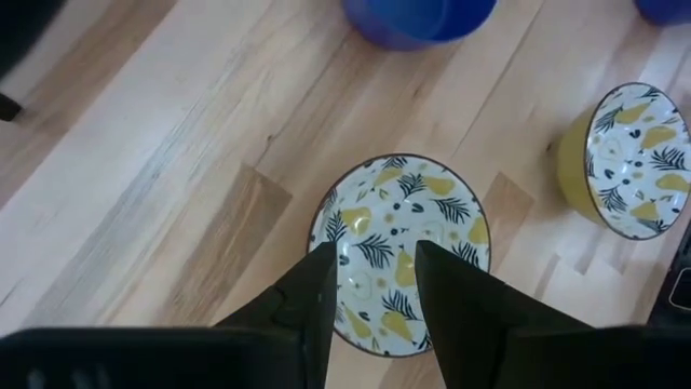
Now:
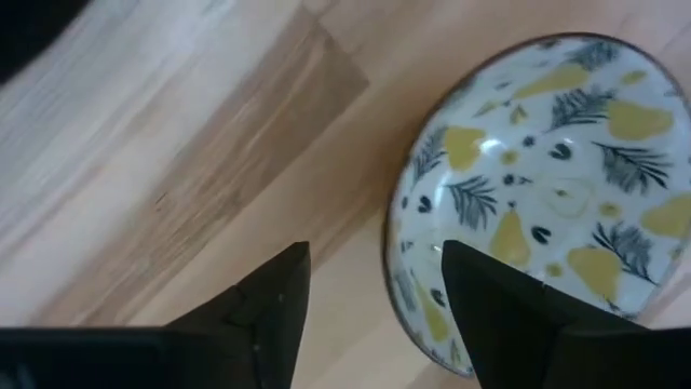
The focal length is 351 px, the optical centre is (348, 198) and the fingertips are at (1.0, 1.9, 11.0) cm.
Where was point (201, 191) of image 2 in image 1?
[202, 285]
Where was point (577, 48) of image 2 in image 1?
[384, 161]
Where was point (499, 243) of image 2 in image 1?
[401, 274]
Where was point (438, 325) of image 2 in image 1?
[363, 330]
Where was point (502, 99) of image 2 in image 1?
[368, 188]
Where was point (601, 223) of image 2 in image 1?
[453, 244]
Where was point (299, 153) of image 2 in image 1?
[258, 248]
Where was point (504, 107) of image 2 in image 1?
[372, 192]
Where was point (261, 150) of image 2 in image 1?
[235, 252]
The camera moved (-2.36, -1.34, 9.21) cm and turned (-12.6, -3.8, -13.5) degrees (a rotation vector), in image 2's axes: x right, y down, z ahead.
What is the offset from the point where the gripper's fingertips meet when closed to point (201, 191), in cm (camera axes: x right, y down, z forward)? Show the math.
In image 1: (202, 285)
Lens distortion: small
Corrected for the turn = (202, 285) rotated by (12.6, 3.8, 13.5) degrees = (224, 174)
Shift in x = 224 - 201 = 23 px
Pixels from centre = 224 - 348 = -124 px
Depth = (focal length · move right - pixels from centre · move ahead) / shift = (351 · (-2.36) - (-124) · 9.21) / 23 = (-828.36 - (-1142.04)) / 23 = 313.68 / 23 = 13.6 cm
Right of the camera = (x - centre x) · depth / focal length = (201 - 348) · 13.6 / 351 = -5.7 cm
Down from the camera = (y - centre y) · depth / focal length = (191 - 198) · 13.6 / 351 = -0.3 cm
From the fingertips = (right, down, depth) - fingertips = (-5.7, -0.3, 13.6) - (1.0, 1.9, 11.0) = (-6.7, -2.2, 2.6) cm
Between the fingers? no
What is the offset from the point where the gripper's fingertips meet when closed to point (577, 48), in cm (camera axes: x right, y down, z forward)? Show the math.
In image 1: (384, 161)
Lens distortion: small
Corrected for the turn = (384, 161) rotated by (12.6, 3.8, 13.5) degrees = (427, 93)
Shift in x = 427 - 577 = -150 px
Pixels from centre = 427 - 348 = 79 px
Depth = (focal length · move right - pixels from centre · move ahead) / shift = (351 · (-2.36) - 79 · 9.21) / (-150) = (-828.36 - 727.59) / (-150) = -1555.95 / (-150) = 10.4 cm
Right of the camera = (x - centre x) · depth / focal length = (577 - 348) · 10.4 / 351 = 6.8 cm
Down from the camera = (y - centre y) · depth / focal length = (48 - 198) · 10.4 / 351 = -4.4 cm
From the fingertips = (right, down, depth) - fingertips = (6.8, -4.4, 10.4) - (1.0, 1.9, 11.0) = (5.8, -6.3, -0.6) cm
Between the fingers? no
